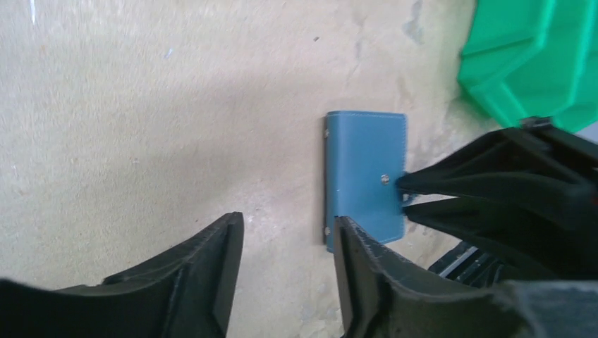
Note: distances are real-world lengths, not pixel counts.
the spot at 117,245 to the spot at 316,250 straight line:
5.4 inches
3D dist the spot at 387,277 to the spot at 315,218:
6.4 inches
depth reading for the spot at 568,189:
5.4 inches
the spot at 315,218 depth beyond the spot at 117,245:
3.0 inches
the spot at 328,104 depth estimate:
9.3 inches
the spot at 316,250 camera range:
9.4 inches
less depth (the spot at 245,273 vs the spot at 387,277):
the spot at 387,277
